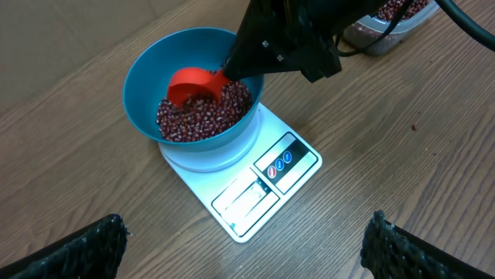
In the left-right direction, the white scale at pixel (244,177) is displaced from the claw by 0.2 in to the left.
Along the tool axis, the blue bowl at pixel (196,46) sits beyond the tool tip by 11.6 in.
The planar move that aligns the end effector with the blue bowl is 2.8 in to the left and 1.4 in up.
For the fingertips to be even with the white scale, the arm must advance 7.7 in.
